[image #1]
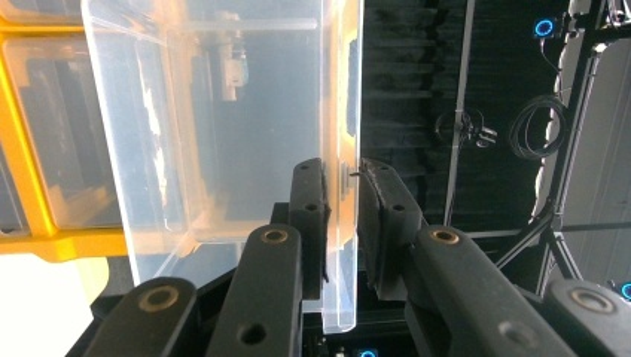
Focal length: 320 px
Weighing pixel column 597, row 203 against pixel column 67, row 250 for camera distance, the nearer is pixel column 67, row 250.
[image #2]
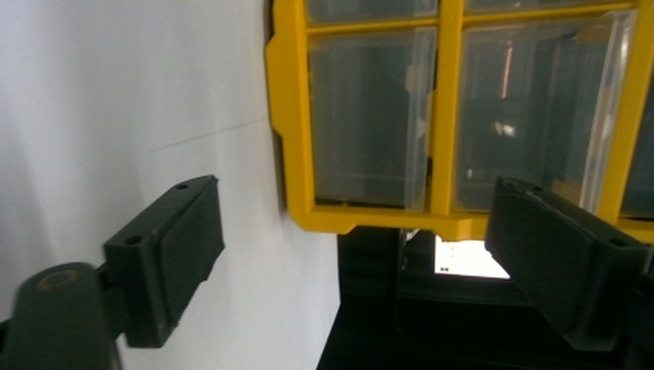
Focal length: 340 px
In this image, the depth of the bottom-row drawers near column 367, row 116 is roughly 8.8 in.
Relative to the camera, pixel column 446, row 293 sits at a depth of 53.9 in.
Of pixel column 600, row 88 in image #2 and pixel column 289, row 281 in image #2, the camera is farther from pixel column 289, row 281 in image #2.
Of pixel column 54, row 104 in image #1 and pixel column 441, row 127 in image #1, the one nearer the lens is pixel column 54, row 104 in image #1.
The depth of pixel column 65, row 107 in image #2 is 3.8 in.
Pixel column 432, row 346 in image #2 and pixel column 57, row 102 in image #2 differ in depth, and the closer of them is pixel column 57, row 102 in image #2.
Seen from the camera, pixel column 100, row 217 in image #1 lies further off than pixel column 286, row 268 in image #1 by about 5.7 in.
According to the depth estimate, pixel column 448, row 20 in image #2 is 7.5 in from the camera.
